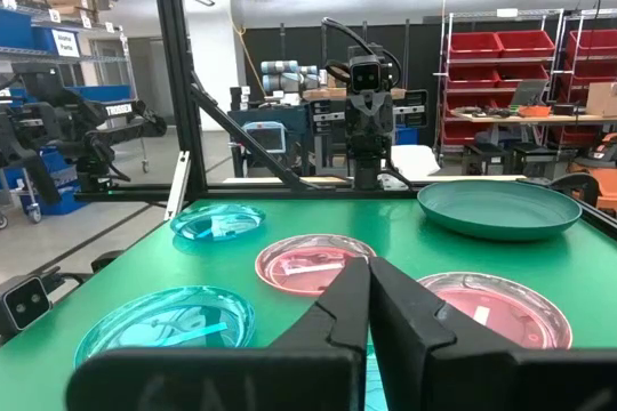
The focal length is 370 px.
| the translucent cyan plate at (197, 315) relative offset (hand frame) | left by 15.1cm, then down by 18.7cm, then forward by 22.7cm |
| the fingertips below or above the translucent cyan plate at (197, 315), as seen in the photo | above |
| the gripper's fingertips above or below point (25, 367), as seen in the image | above |
